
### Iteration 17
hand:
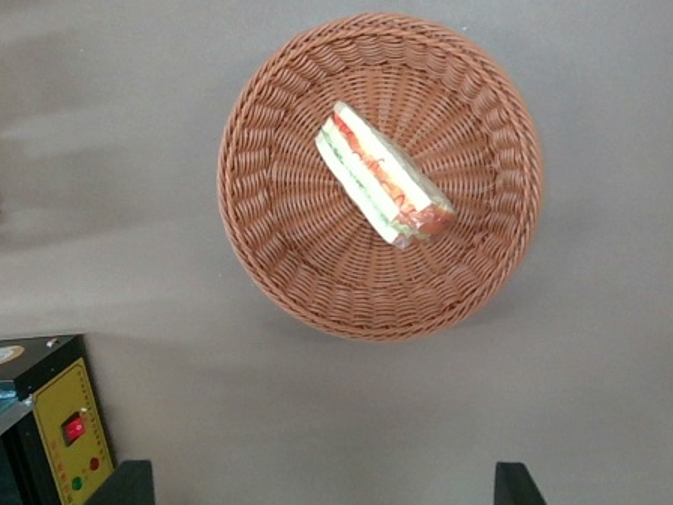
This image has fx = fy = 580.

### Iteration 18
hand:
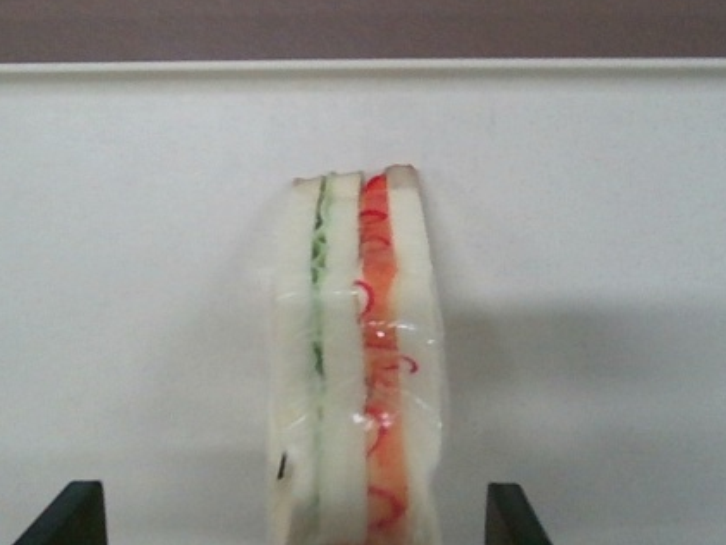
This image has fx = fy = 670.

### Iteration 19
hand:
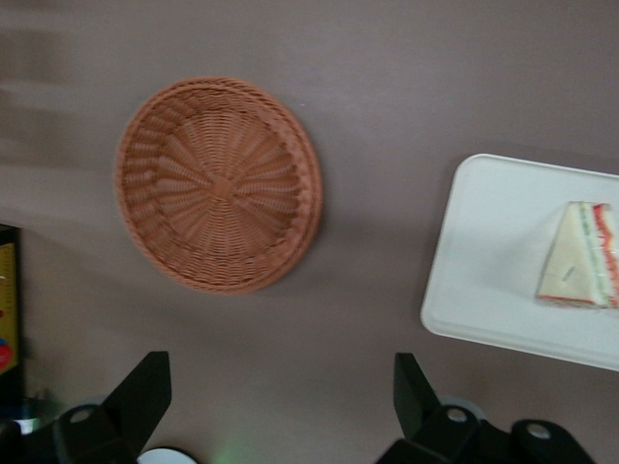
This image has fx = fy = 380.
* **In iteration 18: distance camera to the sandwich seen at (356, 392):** 19 centimetres
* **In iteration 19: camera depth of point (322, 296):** 58 centimetres
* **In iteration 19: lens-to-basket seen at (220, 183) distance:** 55 centimetres
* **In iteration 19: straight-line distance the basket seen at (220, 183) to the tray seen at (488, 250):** 39 centimetres
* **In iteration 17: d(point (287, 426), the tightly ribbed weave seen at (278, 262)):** 20 centimetres
